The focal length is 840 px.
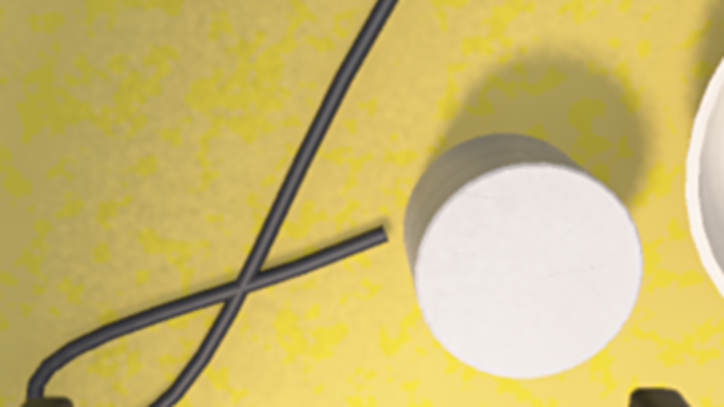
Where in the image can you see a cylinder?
[520, 255]

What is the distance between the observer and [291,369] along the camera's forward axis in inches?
10.21

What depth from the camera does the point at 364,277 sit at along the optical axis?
0.25 metres

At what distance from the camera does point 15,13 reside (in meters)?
0.23

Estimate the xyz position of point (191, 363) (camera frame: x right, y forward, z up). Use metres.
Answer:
(-0.051, 0.252, -0.048)

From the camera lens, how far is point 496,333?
0.707ft

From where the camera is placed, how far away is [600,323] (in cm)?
21.6

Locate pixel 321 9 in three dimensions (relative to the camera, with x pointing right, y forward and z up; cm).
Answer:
(-1.1, 23.0, 5.4)

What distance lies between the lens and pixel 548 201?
0.21 m

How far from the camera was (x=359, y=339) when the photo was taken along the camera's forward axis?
10.14 inches

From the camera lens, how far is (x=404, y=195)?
24.5 centimetres
